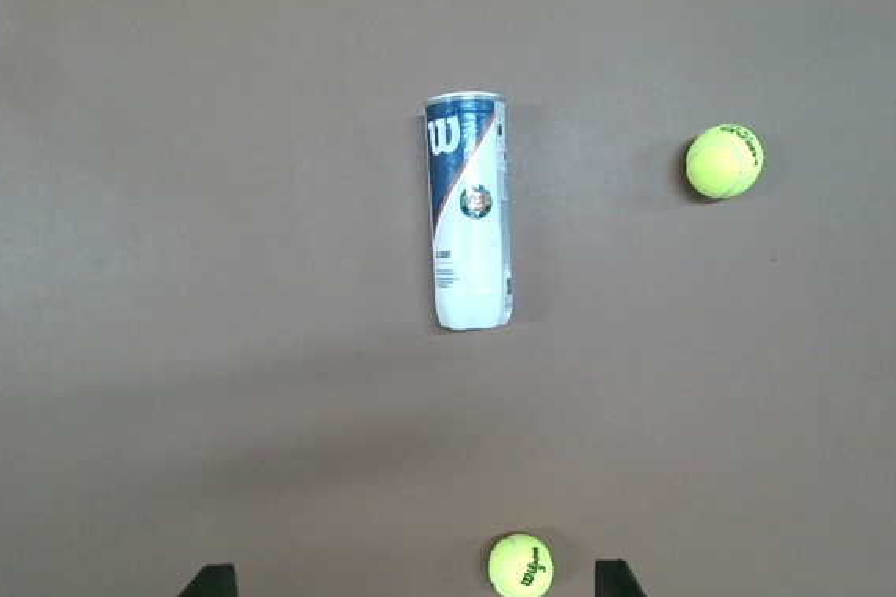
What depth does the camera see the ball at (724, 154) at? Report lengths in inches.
Close to 21.5 in.
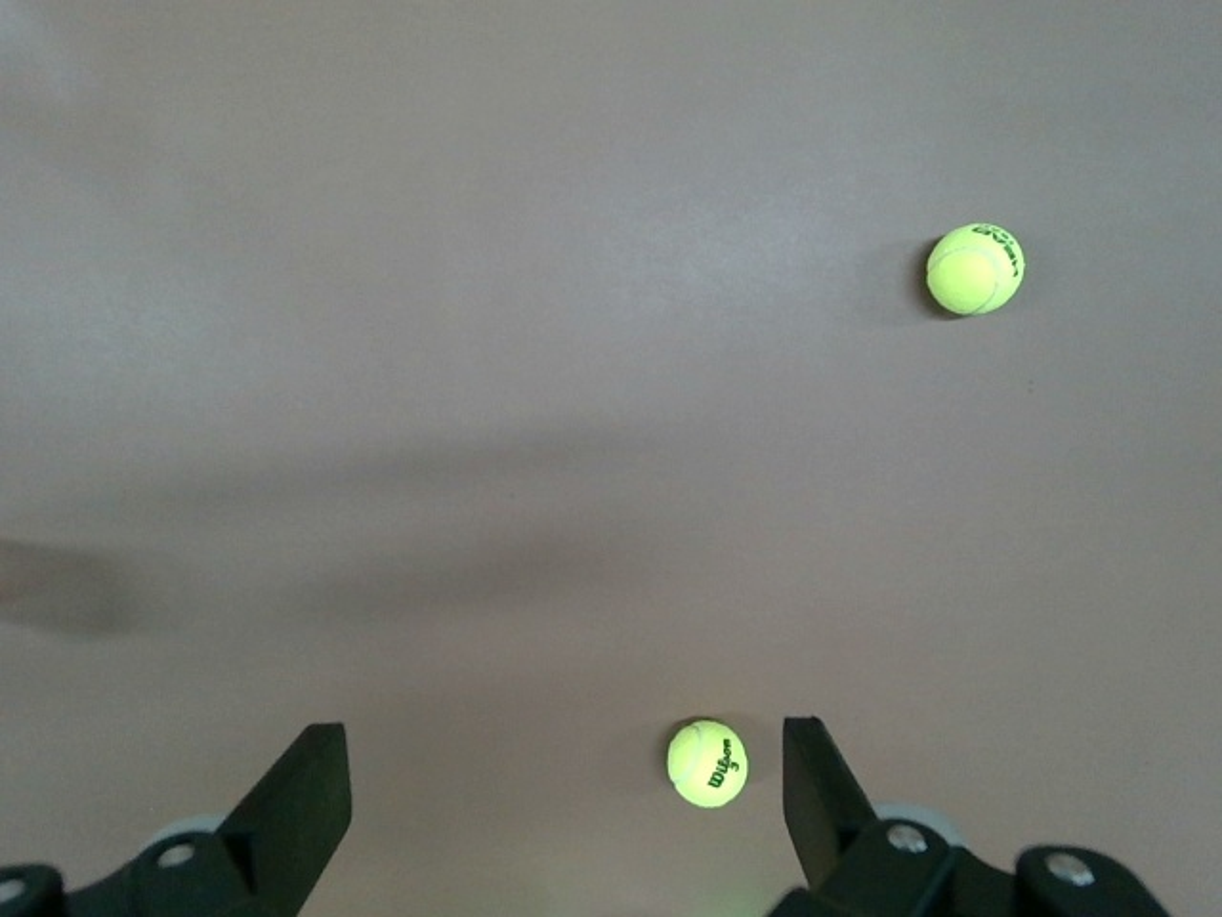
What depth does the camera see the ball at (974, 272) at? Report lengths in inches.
Close to 21.1 in.
